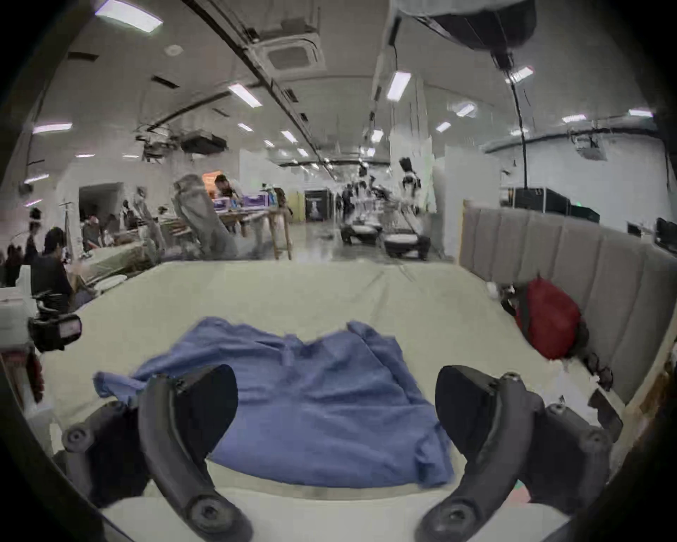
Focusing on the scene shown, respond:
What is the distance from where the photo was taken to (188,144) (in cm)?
448.4

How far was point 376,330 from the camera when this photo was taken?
19.76 inches

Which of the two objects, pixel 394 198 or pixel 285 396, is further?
pixel 394 198

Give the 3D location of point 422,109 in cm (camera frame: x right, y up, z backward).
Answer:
(251.4, 482.7, -435.2)

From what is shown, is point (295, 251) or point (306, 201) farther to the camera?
point (306, 201)

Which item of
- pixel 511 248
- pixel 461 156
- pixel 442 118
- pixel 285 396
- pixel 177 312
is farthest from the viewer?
pixel 442 118

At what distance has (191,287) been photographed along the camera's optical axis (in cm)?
72.1

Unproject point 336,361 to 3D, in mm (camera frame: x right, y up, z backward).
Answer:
(-5, -181, -380)

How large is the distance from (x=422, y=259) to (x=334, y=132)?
21.432ft

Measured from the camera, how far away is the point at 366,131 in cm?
634.4

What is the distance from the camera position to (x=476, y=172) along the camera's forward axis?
7.800ft

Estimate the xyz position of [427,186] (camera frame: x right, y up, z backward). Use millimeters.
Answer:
(1627, 1539, -3224)

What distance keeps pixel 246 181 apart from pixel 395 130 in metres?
5.261

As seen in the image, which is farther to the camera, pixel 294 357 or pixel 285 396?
pixel 294 357

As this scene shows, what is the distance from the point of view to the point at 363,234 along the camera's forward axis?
12.280ft

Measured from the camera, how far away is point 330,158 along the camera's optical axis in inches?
277.61

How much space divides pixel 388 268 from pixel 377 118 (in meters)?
7.128

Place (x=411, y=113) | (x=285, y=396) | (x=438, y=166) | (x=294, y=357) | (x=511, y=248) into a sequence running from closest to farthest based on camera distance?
(x=285, y=396) → (x=294, y=357) → (x=511, y=248) → (x=438, y=166) → (x=411, y=113)

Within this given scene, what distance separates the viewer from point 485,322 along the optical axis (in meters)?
0.497

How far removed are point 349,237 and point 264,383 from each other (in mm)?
3631

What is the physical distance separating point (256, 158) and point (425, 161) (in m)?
6.002

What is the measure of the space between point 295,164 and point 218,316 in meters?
8.052

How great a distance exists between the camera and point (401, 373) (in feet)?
1.099
